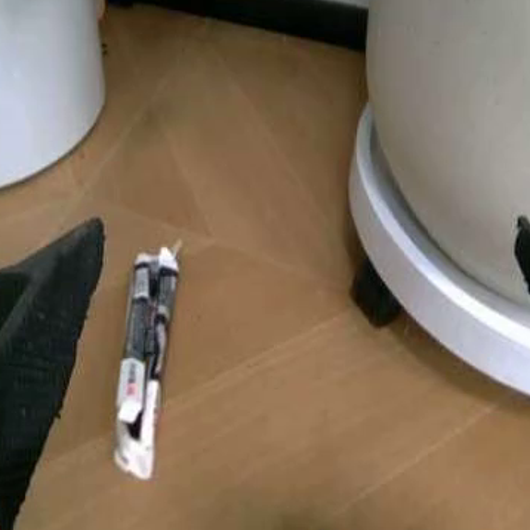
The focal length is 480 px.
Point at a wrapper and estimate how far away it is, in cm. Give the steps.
Location: (144, 357)
Endpoints: (124, 355), (165, 361)
Size in the image = √((165 - 124)² + (361 - 355)²) = 41 px
True size ≈ 4.0 cm
Depth = focal length × true size / size in the image = 480 × 4.0 / 41 = 46.8 cm
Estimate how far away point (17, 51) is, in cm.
57.8
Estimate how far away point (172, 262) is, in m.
0.551
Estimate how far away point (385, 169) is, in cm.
51.6
